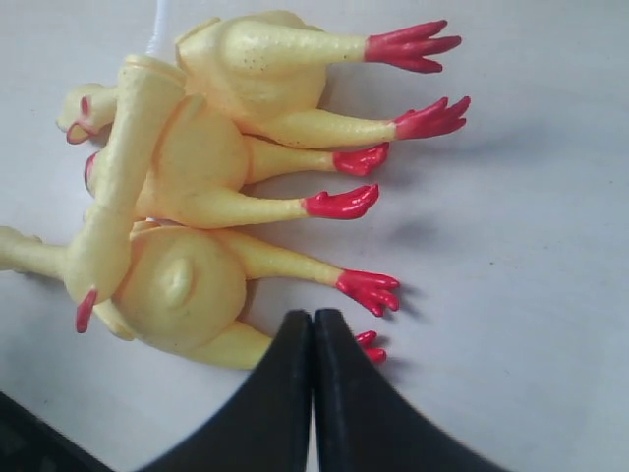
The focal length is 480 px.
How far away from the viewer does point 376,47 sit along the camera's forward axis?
0.834 feet

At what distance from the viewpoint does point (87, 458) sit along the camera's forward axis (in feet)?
1.197

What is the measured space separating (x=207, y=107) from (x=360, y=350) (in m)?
0.255

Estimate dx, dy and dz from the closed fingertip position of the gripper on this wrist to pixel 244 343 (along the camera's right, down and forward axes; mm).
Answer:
(-44, 50, 190)

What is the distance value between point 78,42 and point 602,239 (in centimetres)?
50.4

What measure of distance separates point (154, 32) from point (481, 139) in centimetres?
32.3

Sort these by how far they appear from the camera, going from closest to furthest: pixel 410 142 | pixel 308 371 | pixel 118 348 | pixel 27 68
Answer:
pixel 308 371
pixel 410 142
pixel 118 348
pixel 27 68

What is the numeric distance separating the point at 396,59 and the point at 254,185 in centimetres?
15.2

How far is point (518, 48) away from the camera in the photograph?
31.8 centimetres

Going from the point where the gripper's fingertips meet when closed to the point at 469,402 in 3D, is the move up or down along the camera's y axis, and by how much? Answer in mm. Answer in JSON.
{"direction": "down", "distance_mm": 72}

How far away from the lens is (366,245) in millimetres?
320

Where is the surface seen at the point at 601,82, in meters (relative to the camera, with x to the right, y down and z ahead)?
(0.172, -0.079, 0.291)

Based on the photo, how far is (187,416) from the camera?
338 millimetres

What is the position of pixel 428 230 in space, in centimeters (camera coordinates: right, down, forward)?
(7.2, 1.0, 30.7)

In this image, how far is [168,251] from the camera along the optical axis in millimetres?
290

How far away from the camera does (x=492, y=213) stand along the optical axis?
0.294m

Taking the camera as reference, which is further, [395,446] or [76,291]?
[76,291]

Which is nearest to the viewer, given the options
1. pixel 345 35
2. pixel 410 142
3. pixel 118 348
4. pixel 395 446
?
pixel 395 446

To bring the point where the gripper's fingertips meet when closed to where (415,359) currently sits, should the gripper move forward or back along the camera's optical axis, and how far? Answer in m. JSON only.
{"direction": "forward", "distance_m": 0.168}

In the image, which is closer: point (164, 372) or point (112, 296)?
point (112, 296)

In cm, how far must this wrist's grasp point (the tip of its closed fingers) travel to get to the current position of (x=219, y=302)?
18.3

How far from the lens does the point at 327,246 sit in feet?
1.084

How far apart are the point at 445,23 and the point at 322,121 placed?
0.337ft

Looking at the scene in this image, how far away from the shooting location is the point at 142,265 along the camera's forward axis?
0.286 metres

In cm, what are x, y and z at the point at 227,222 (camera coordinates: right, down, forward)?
(-5.5, 0.5, 30.7)

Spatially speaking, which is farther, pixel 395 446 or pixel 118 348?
pixel 118 348

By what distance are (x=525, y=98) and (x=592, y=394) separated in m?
0.175
